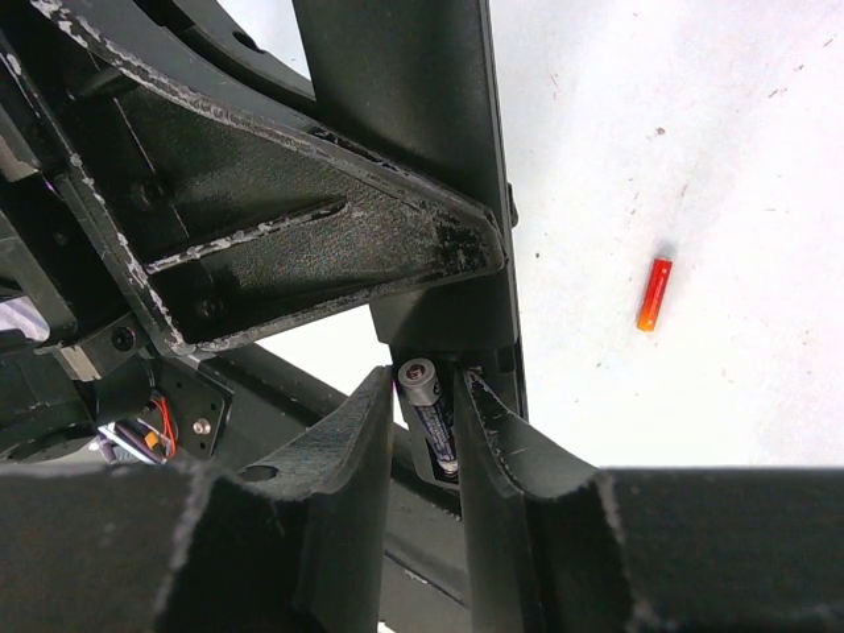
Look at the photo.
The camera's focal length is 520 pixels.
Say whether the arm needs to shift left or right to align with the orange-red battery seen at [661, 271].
Looks like right.

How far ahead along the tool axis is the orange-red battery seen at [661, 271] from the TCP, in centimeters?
Roughly 13.0 centimeters ahead of the tips.

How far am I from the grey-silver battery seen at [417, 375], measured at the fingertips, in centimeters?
About 0.4 centimeters straight-line.

